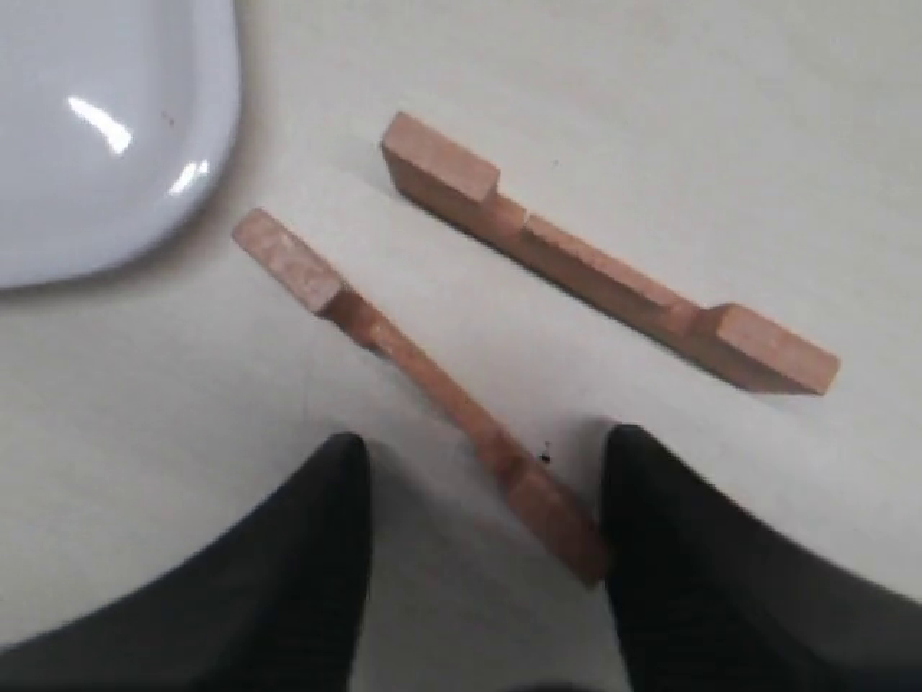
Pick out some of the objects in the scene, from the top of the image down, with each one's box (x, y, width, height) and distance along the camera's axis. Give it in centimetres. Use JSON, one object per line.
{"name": "white plate", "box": [0, 0, 241, 287], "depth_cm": 13.2}
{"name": "brown wooden block", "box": [382, 114, 458, 280], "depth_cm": 10.4}
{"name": "brown wooden block", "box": [233, 209, 378, 376], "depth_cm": 11.4}

